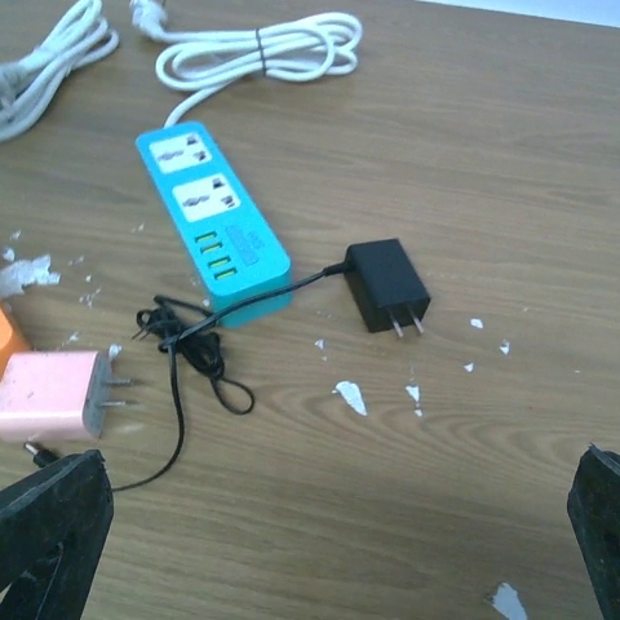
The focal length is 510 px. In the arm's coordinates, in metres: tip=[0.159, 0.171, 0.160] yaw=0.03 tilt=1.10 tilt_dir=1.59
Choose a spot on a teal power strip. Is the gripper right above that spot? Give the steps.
Teal power strip: at (239, 257)
Spot straight below the gripper: (331, 598)
Gap right in the image ≈ -0.054 m
Gap up in the image ≈ 0.166 m
Image right, in the arm's axes = (cos(yaw), sin(yaw)) = (cos(0.03), sin(0.03)) = (1.000, 0.030)
Image up, in the arm's axes = (-sin(yaw), cos(yaw)) = (-0.030, 1.000)
Move = gap right × image right + gap up × image up = -0.054 × (1.000, 0.030) + 0.166 × (-0.030, 1.000) = (-0.059, 0.164) m
Target = tip + move = (0.159, 0.171) + (-0.059, 0.164) = (0.100, 0.335) m
Length of the move = √((-0.059)² + 0.164²) = 0.174 m
Lined up (within 0.02 m)? 0.174 ≥ 0.02, so no
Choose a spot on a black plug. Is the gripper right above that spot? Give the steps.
Black plug: at (392, 296)
Spot straight below the gripper: (331, 598)
Gap right in the image ≈ 0.032 m
Gap up in the image ≈ 0.144 m
Image right, in the arm's axes = (cos(yaw), sin(yaw)) = (cos(0.03), sin(0.03)) = (1.000, 0.030)
Image up, in the arm's axes = (-sin(yaw), cos(yaw)) = (-0.030, 1.000)
Move = gap right × image right + gap up × image up = 0.032 × (1.000, 0.030) + 0.144 × (-0.030, 1.000) = (0.028, 0.145) m
Target = tip + move = (0.159, 0.171) + (0.028, 0.145) = (0.187, 0.316) m
Length of the move = √(0.028² + 0.145²) = 0.148 m
Lined up (within 0.02 m)? 0.148 ≥ 0.02, so no
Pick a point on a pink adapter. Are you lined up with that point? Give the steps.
Pink adapter: at (52, 394)
Spot straight below the gripper: (331, 598)
Gap right in the image ≈ -0.133 m
Gap up in the image ≈ 0.079 m
Image right, in the arm's axes = (cos(yaw), sin(yaw)) = (cos(0.03), sin(0.03)) = (1.000, 0.030)
Image up, in the arm's axes = (-sin(yaw), cos(yaw)) = (-0.030, 1.000)
Move = gap right × image right + gap up × image up = -0.133 × (1.000, 0.030) + 0.079 × (-0.030, 1.000) = (-0.135, 0.075) m
Target = tip + move = (0.159, 0.171) + (-0.135, 0.075) = (0.024, 0.246) m
Length of the move = √((-0.135)² + 0.075²) = 0.154 m
Lined up (within 0.02 m)? 0.154 ≥ 0.02, so no
